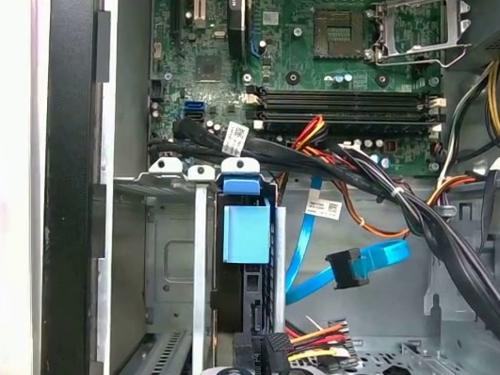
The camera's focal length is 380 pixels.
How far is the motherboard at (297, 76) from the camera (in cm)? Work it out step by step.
True size ≈ 24.3 cm
Endpoints: (152, 76), (441, 76)
Apparent size = 441 − 152 = 289 px
Distance = focal length × true size / apparent size = 380 × 24.3 / 289 = 32.0 cm
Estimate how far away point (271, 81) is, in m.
0.31
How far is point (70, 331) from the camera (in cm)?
15.1
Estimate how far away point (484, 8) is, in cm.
27.0
